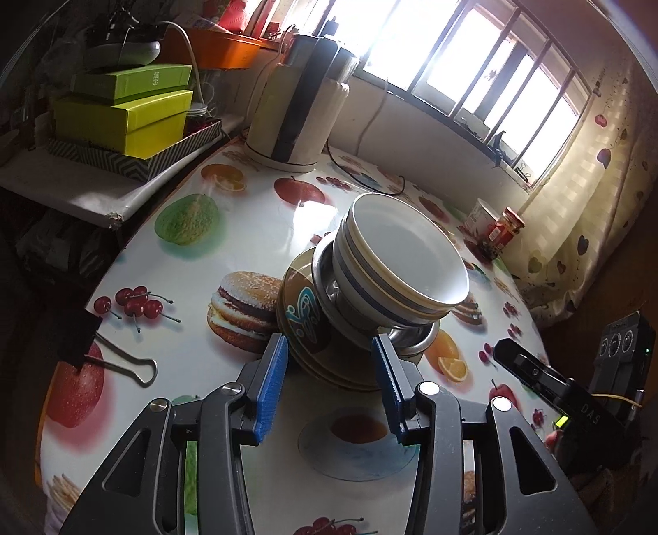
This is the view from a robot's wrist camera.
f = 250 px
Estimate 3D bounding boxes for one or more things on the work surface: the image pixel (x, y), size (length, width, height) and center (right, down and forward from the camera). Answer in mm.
- brown plate: [301, 356], [103, 22, 28], [-15, 73, 191] mm

